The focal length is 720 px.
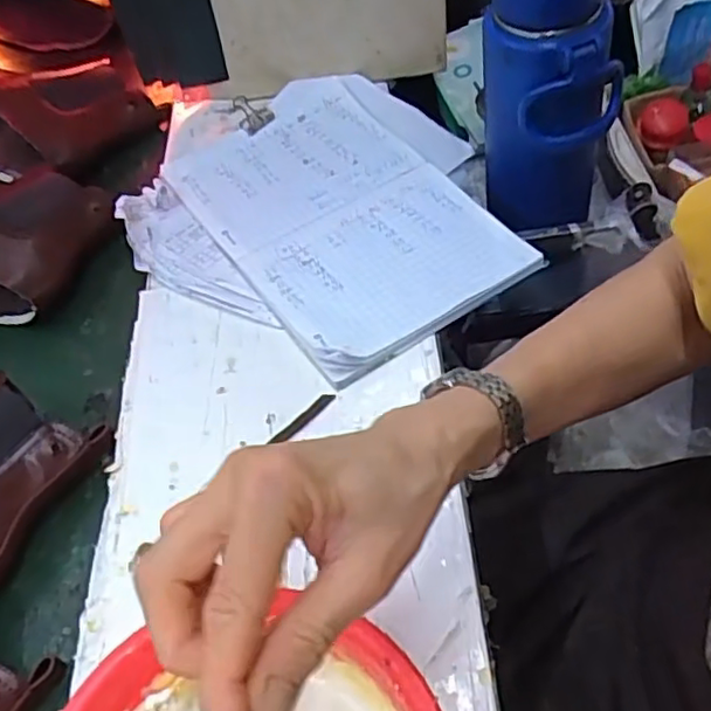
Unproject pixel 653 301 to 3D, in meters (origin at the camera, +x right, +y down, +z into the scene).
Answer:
(0.156, -0.028, 0.378)

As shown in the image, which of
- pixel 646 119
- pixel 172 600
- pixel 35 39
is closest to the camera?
pixel 172 600

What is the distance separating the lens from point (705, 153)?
0.660 metres

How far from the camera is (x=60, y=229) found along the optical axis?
0.651 metres

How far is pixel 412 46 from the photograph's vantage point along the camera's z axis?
71.9cm

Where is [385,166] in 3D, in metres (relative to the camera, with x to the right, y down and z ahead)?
(0.028, -0.175, 0.669)

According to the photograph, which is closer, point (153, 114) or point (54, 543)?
point (54, 543)

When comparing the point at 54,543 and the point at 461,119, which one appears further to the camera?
the point at 461,119

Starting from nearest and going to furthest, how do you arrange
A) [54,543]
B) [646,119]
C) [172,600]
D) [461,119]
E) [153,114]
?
[172,600], [54,543], [646,119], [153,114], [461,119]

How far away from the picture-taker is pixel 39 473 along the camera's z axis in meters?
0.508

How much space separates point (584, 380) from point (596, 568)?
18.8 centimetres

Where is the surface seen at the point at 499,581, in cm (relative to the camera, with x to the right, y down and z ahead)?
(10.6, 16.5, 52.7)

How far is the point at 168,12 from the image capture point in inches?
27.63

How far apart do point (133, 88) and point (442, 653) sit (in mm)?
649

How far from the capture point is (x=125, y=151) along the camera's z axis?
2.569 ft

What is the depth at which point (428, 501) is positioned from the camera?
28.0 cm

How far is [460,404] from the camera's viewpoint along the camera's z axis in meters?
0.325

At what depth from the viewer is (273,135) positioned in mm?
715

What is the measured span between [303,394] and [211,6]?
16.26 inches

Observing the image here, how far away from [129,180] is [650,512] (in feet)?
2.047

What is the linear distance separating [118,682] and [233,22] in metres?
0.596

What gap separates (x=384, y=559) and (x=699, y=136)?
1.901 ft
